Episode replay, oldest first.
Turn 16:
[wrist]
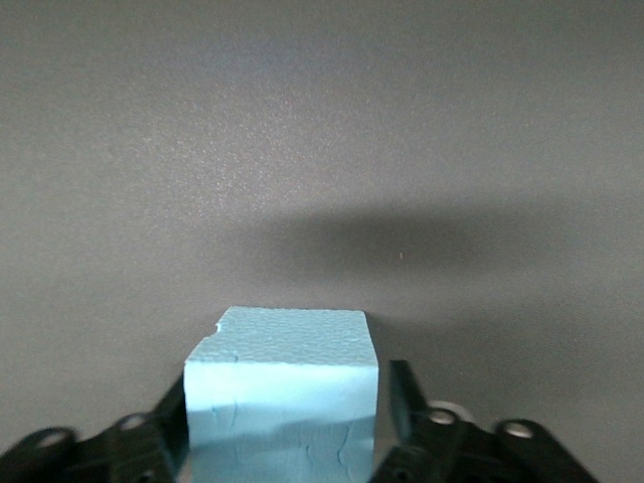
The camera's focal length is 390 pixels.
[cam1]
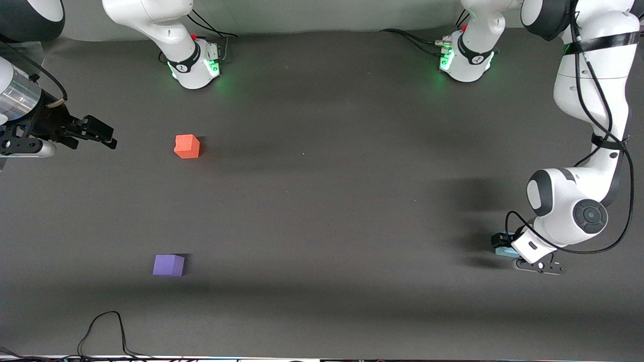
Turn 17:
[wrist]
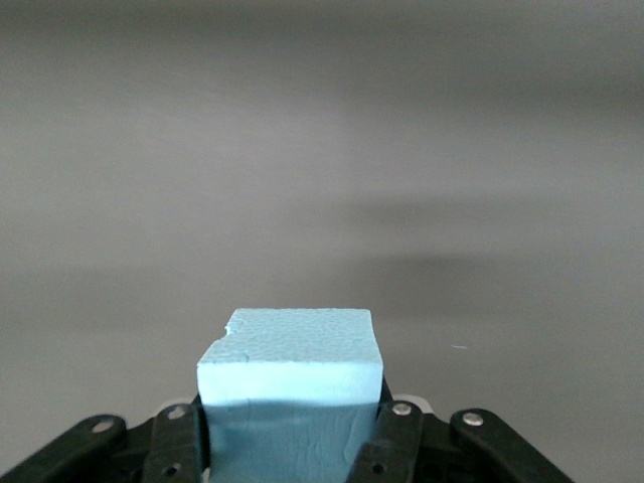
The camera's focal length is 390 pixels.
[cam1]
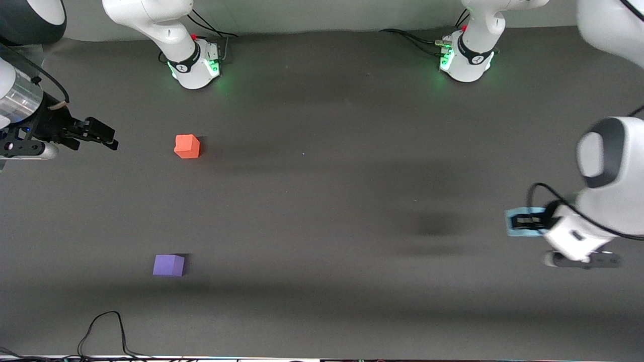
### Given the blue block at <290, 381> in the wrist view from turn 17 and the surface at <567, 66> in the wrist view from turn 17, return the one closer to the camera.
Should be the blue block at <290, 381> in the wrist view from turn 17.

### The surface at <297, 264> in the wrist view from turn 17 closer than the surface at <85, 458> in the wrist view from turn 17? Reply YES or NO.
NO

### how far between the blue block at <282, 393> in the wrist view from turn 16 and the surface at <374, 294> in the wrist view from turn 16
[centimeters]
Roughly 7 cm.

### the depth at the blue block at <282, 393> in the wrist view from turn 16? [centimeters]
It's roughly 11 cm from the lens.

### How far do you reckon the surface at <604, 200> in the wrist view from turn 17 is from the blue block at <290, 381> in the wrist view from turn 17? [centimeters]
Best guess: 45 cm.

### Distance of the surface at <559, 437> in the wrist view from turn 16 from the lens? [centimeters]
Somewhere near 17 cm.

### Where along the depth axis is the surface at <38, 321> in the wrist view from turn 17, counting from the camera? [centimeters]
Approximately 45 cm.

